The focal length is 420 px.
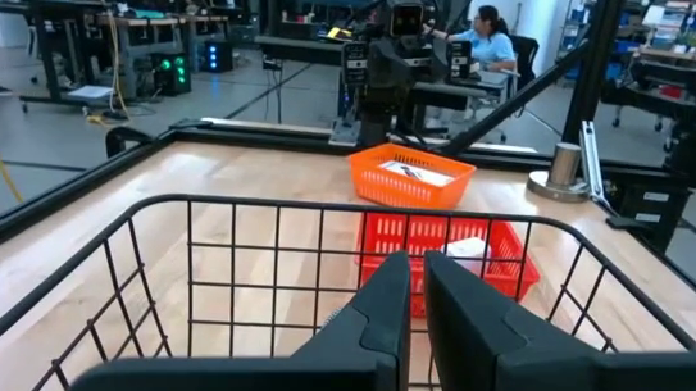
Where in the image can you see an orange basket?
(409, 177)

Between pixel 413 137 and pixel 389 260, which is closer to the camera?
pixel 389 260

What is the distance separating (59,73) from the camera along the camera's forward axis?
11.906ft

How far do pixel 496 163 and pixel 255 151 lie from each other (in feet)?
1.441

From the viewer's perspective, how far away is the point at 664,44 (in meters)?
3.686

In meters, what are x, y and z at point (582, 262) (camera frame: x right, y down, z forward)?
(0.275, 0.078, 0.467)

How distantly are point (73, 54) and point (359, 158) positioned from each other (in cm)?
390.9

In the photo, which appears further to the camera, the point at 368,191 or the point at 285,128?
the point at 285,128

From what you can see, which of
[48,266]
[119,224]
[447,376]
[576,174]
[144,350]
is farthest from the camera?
[576,174]

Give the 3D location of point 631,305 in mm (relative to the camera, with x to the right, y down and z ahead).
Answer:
(283, 110, 394)

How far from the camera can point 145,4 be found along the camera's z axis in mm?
3822

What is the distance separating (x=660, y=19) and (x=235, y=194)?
15.332ft

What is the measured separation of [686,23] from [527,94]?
428.9cm

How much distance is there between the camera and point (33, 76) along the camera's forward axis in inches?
144.49

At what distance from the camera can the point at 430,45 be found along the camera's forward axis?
572 millimetres

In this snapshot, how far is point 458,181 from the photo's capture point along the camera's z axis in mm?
540

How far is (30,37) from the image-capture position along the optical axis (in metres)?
3.611

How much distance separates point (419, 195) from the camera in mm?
520
